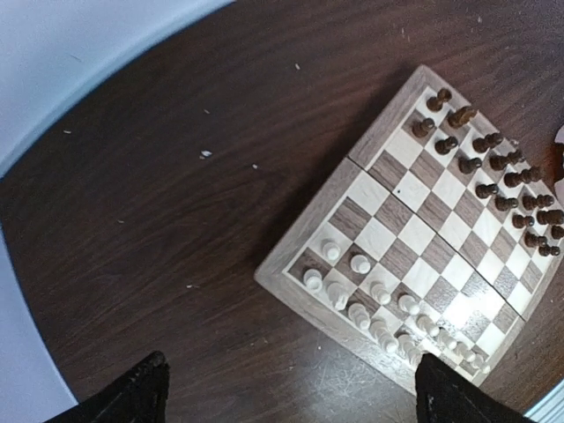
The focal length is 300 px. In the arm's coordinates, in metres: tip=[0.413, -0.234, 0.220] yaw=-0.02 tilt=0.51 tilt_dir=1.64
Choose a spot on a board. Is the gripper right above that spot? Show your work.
Board: at (398, 204)
Going straight down, the gripper lands at: (302, 293)
Offset right in the picture ≈ 0.090 m
Offset up in the picture ≈ 0.082 m
Picture right, in the arm's axes = (cos(yaw), sin(yaw)) = (cos(-0.02), sin(-0.02)) = (1.000, -0.020)
Picture up, in the arm's axes = (-sin(yaw), cos(yaw)) = (0.020, 1.000)
Move = offset right × picture right + offset up × picture up = 0.090 × (1.000, -0.020) + 0.082 × (0.020, 1.000) = (0.092, 0.080) m
Target = tip + move = (0.413, -0.234) + (0.092, 0.080) = (0.505, -0.154) m
Length of the move = √(0.092² + 0.080²) = 0.122 m
Lined up (within 0.02 m)? 0.122 ≥ 0.02, so no
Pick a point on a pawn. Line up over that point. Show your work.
Pawn: at (485, 189)
Going straight down, the gripper lands at: (302, 293)
Offset right in the picture ≈ 0.182 m
Offset up in the picture ≈ 0.096 m
Picture right, in the arm's axes = (cos(yaw), sin(yaw)) = (cos(-0.02), sin(-0.02)) = (1.000, -0.020)
Picture up, in the arm's axes = (-sin(yaw), cos(yaw)) = (0.020, 1.000)
Move = offset right × picture right + offset up × picture up = 0.182 × (1.000, -0.020) + 0.096 × (0.020, 1.000) = (0.184, 0.092) m
Target = tip + move = (0.413, -0.234) + (0.184, 0.092) = (0.597, -0.142) m
Length of the move = √(0.184² + 0.092²) = 0.206 m
Already lined up (within 0.02 m)? 0.206 ≥ 0.02, so no
